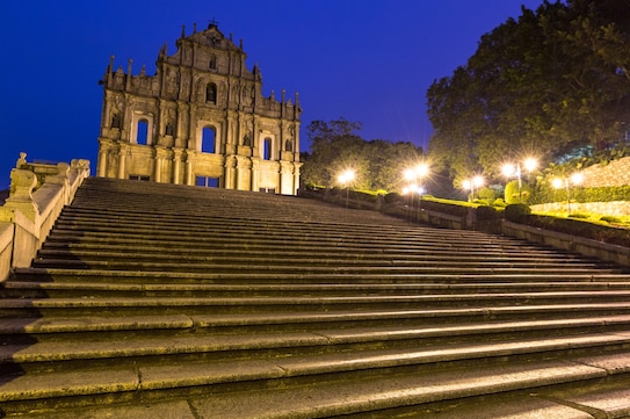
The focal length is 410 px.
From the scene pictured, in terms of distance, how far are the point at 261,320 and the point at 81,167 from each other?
1609 cm

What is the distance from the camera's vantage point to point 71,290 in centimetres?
492

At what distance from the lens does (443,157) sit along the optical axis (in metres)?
33.9

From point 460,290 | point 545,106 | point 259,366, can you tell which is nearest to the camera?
point 259,366

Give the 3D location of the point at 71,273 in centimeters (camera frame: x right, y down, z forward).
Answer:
(-318, 83, 542)

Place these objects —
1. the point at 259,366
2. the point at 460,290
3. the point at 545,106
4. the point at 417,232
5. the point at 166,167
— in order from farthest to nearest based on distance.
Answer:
the point at 166,167 > the point at 545,106 > the point at 417,232 > the point at 460,290 > the point at 259,366

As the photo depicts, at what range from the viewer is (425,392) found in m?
3.52

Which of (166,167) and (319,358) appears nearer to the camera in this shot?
(319,358)

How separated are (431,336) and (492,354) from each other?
0.67 m

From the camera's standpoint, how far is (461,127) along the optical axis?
31307mm

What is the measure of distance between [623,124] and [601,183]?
13.6 ft

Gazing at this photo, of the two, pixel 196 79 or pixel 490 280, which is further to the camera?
pixel 196 79

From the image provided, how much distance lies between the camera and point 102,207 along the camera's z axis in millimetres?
11331

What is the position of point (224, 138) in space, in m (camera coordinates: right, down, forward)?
(-8.47, -6.63, 38.89)

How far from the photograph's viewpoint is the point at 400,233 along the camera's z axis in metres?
12.3

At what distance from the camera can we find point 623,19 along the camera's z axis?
2080cm

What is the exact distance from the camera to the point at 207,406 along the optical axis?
3.12 meters

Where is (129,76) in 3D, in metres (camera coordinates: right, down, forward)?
(-15.99, -11.49, 35.90)

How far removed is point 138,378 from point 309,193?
25.9m

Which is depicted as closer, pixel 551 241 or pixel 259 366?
pixel 259 366

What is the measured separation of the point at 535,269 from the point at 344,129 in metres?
35.1

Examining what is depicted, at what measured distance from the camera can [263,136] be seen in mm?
40681

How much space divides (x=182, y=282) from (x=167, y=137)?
109 feet
